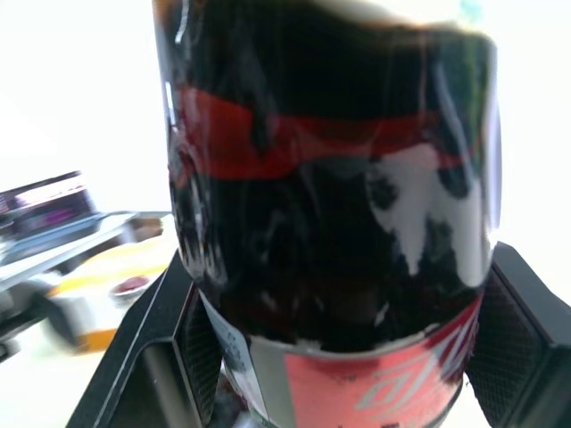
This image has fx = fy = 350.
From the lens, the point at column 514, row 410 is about 2.4 inches away.
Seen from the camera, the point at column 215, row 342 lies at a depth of 2.7 inches.
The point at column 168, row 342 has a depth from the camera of 2.2 inches.
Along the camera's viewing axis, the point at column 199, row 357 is 2.5 inches out.
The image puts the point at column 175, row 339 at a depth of 2.3 inches.
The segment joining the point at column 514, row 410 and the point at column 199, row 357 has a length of 2.2 inches.
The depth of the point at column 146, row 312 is 2.4 inches.
